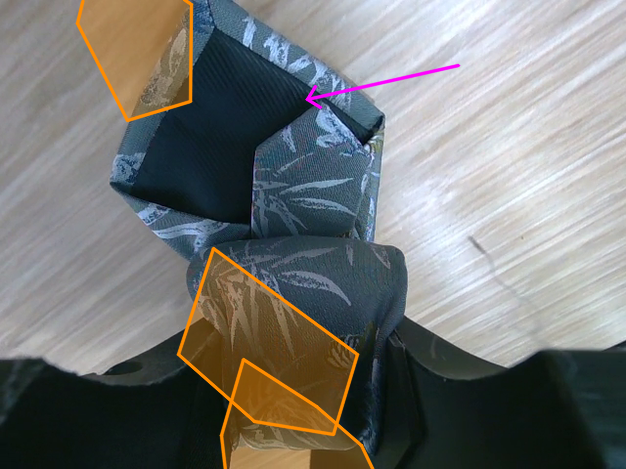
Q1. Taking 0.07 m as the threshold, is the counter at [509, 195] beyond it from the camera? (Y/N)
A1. Y

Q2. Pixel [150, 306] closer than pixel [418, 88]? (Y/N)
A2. N

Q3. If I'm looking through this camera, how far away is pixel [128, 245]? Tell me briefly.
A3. From the lens, pixel [128, 245] is about 0.127 m away.

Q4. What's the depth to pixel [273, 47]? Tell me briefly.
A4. The distance from the camera to pixel [273, 47] is 0.089 m.

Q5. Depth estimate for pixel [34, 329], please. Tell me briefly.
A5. The distance between the lens and pixel [34, 329] is 0.144 m.

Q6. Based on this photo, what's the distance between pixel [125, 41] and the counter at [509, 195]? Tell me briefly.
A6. The counter at [509, 195] lies at a distance from pixel [125, 41] of about 0.133 m.

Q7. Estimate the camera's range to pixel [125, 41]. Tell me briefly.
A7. The depth of pixel [125, 41] is 0.089 m.

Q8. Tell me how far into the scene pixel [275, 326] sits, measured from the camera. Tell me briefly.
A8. Seen from the camera, pixel [275, 326] lies at a depth of 0.090 m.

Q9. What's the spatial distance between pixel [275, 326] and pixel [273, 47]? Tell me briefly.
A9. From pixel [275, 326] to pixel [273, 47] it is 0.065 m.

